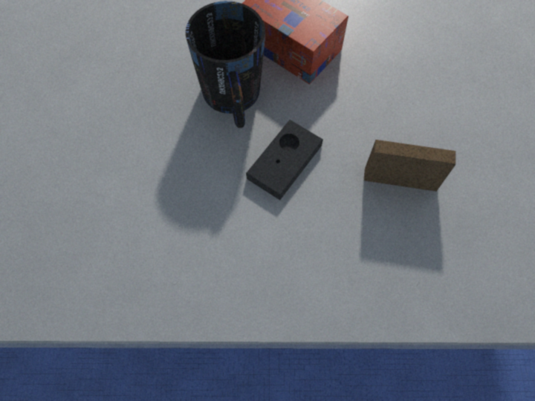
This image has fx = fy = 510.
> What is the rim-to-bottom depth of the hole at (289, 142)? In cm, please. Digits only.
0.9
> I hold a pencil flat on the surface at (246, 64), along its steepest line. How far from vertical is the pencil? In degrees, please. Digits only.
3
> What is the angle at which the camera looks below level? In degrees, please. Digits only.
66
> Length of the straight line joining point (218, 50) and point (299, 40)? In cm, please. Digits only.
9.5
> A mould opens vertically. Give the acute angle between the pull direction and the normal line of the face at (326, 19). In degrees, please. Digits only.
0
